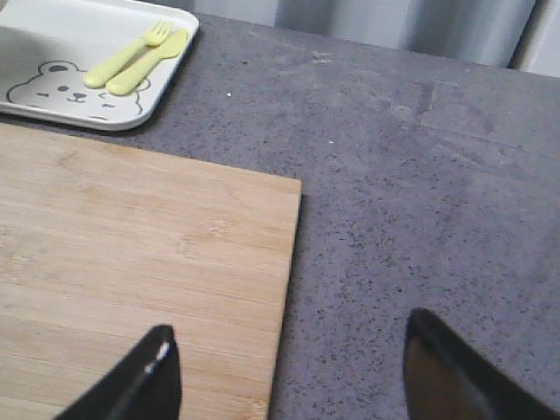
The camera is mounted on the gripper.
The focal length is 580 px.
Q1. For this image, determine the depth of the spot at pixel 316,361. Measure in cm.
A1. 34.3 centimetres

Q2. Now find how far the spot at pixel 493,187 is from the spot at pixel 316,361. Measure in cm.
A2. 26.6 centimetres

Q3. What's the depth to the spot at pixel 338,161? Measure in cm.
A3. 51.4 centimetres

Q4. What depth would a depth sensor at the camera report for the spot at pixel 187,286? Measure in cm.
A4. 35.3 centimetres

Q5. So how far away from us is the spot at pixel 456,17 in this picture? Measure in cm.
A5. 72.7 centimetres

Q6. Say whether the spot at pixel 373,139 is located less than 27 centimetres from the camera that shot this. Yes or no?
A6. no

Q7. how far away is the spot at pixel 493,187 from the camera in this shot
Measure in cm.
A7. 51.8 centimetres

